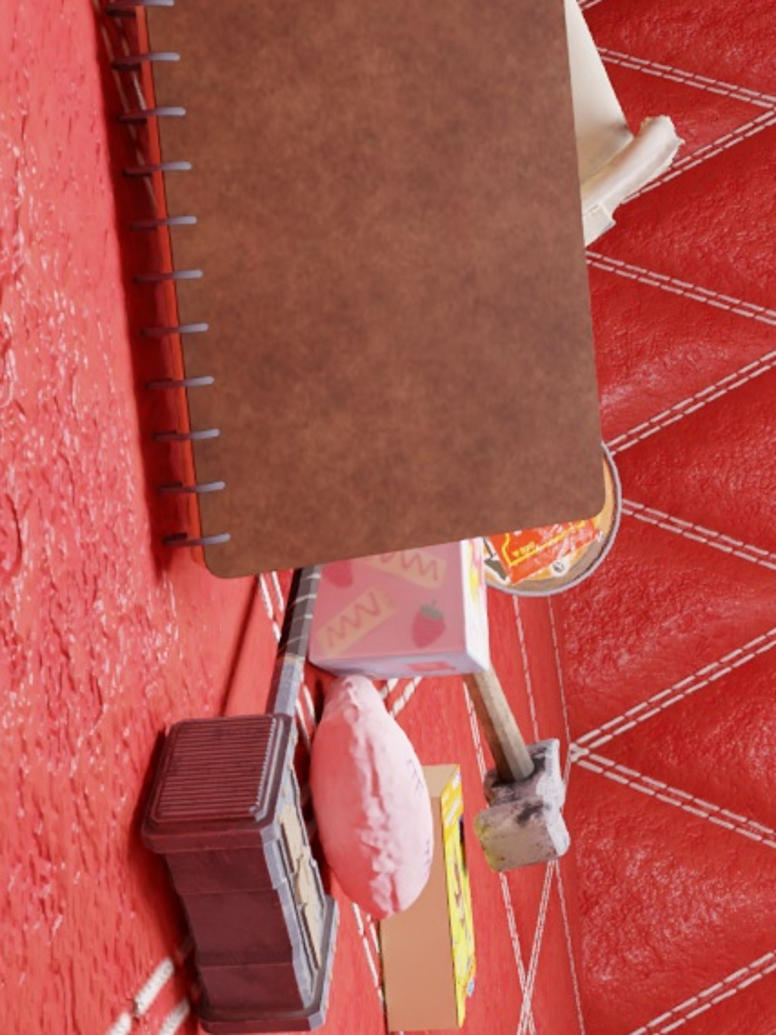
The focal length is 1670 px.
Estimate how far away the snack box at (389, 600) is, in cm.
82.4
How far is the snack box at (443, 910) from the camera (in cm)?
94.5
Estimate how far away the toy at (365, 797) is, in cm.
78.0
